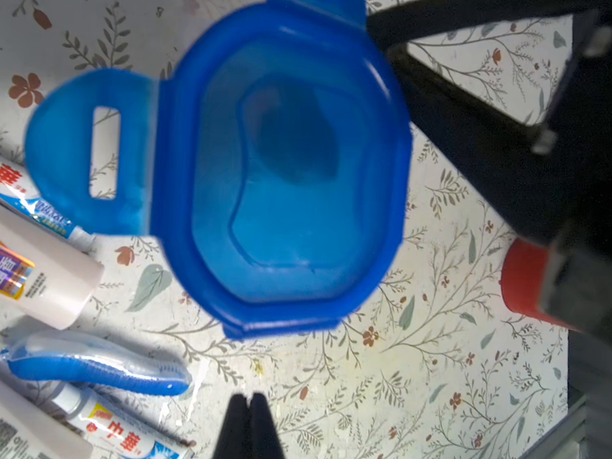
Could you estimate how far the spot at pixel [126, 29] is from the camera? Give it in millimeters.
184 mm.
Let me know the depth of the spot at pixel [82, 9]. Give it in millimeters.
169 mm.
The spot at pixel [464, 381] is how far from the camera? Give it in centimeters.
43.8 cm.
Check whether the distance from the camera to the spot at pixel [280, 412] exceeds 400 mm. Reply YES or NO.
NO.
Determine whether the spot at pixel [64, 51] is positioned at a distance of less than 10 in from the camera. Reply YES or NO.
YES.
